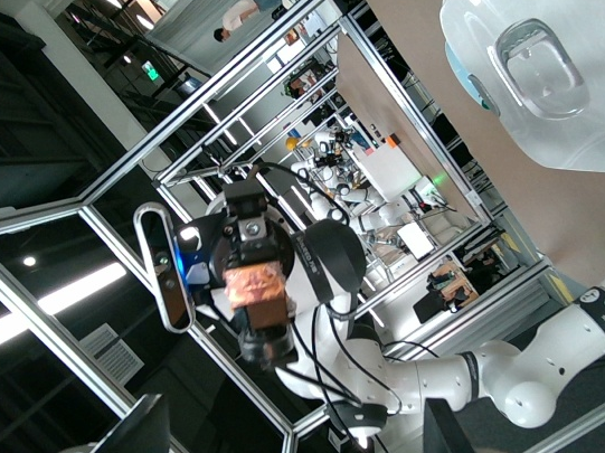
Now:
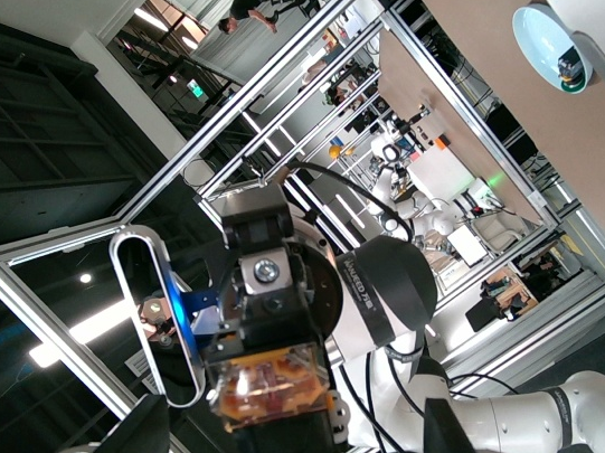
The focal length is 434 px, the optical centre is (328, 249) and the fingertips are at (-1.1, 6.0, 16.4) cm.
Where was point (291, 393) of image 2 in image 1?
[267, 289]
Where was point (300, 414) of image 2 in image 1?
[270, 300]
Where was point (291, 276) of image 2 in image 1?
[266, 232]
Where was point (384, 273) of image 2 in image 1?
[326, 247]
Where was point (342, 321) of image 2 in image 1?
[293, 281]
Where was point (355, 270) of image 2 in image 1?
[304, 243]
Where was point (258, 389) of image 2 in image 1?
[250, 286]
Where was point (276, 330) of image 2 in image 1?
[258, 255]
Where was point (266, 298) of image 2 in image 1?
[252, 242]
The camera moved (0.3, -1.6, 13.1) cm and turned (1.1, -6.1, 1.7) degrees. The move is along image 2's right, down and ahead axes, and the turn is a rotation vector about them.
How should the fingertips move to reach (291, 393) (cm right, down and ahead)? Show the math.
Same point in image 1: (267, 289)
Lens distortion: small
Corrected for the turn = (267, 289) rotated by (-1.1, 6.1, -1.7) degrees = (315, 298)
Disparity in y = 298 - 393 = -95 px
Pixels from centre = 298 - 249 = 49 px
Depth = (focal length × move down - pixels from centre × move ahead) / disparity = (434 × (-1.6) - 49 × 13.1) / (-95) = (-694.4 - 641.9) / (-95) = -1336.3 / (-95) = 14.1 cm
Right of the camera = (x - centre x) × depth / focal length = (291 - 328) × 14.1 / 434 = -1.2 cm
Down from the camera = (y - centre y) × depth / focal length = (393 - 249) × 14.1 / 434 = 4.7 cm
Offset = (right, down, depth) - fingertips = (-1.2, 4.7, 14.1) - (-1.1, 6.0, 16.4) = (-0.1, -1.3, -2.3) cm
If I closed now, would that point be between the fingertips? maybe
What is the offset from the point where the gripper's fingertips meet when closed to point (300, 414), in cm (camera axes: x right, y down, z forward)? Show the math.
Same point in image 1: (270, 300)
Lens distortion: small
Corrected for the turn = (270, 300) rotated by (-1.1, 6.1, -1.7) degrees = (318, 309)
Disparity in y = 309 - 414 = -105 px
Pixels from centre = 309 - 249 = 60 px
Depth = (focal length × move down - pixels from centre × move ahead) / disparity = (434 × (-1.6) - 60 × 13.1) / (-105) = (-694.4 - 786) / (-105) = -1480.4 / (-105) = 14.1 cm
Right of the camera = (x - centre x) × depth / focal length = (300 - 328) × 14.1 / 434 = -0.9 cm
Down from the camera = (y - centre y) × depth / focal length = (414 - 249) × 14.1 / 434 = 5.4 cm
Offset = (right, down, depth) - fingertips = (-0.9, 5.4, 14.1) - (-1.1, 6.0, 16.4) = (0.2, -0.6, -2.3) cm
If I closed now, would that point be between the fingertips? yes
